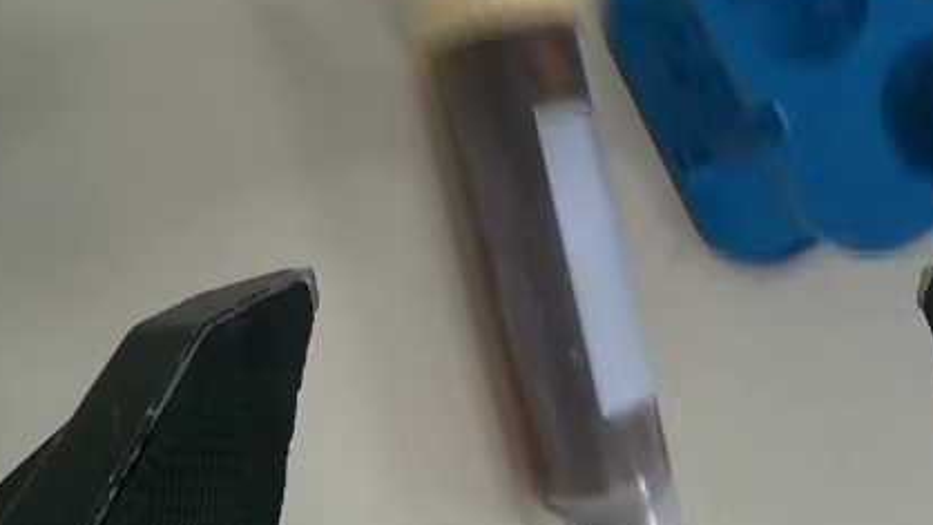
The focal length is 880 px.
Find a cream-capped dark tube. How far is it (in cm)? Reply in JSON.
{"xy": [496, 16], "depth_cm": 16.0}
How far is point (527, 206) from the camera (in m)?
0.16
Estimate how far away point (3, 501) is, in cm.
6.1
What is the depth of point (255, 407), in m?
0.08
